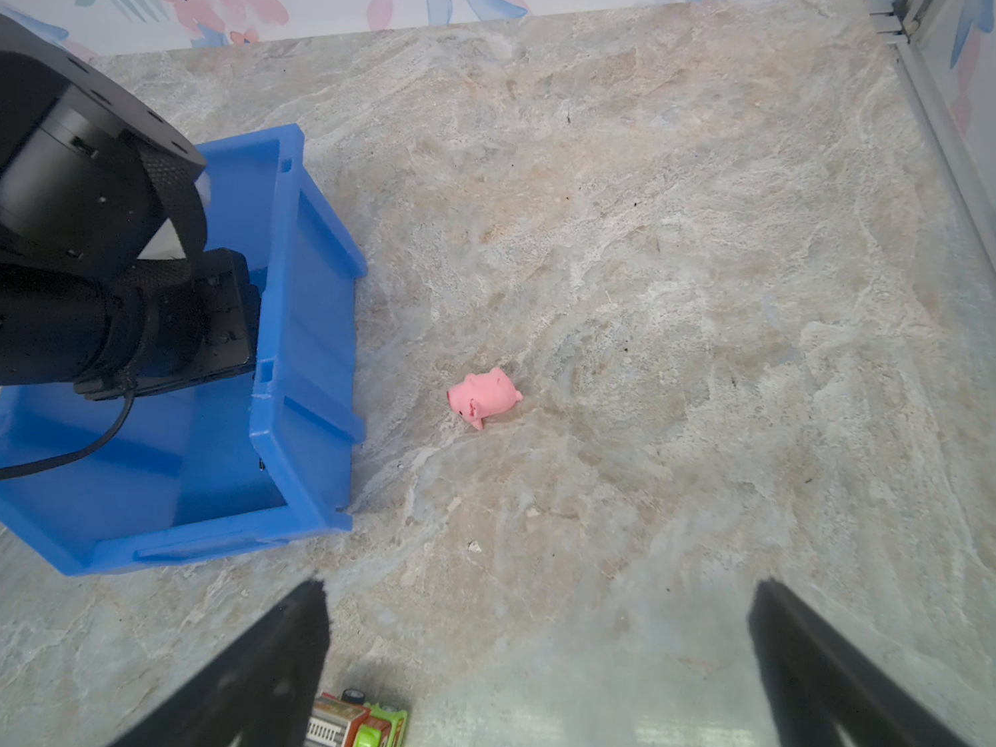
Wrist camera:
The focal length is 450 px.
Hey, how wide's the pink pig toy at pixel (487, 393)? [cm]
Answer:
4.0 centimetres
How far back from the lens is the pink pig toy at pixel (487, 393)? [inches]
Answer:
11.9 inches
